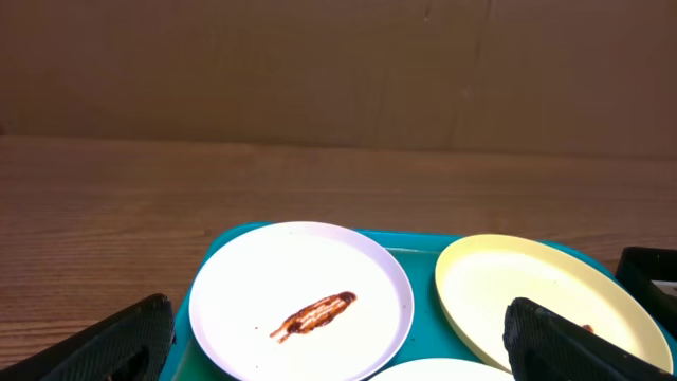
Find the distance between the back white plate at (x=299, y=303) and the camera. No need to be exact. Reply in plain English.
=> In camera coordinates, the back white plate at (x=299, y=303) has a depth of 300 mm.
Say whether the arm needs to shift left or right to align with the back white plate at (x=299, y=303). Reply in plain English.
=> In this image, the back white plate at (x=299, y=303) sits on the gripper's left.
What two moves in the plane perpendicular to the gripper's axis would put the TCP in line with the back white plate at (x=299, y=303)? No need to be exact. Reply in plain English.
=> To center the back white plate at (x=299, y=303) on the tool axis, the gripper moves 35 mm to the left and 147 mm down.
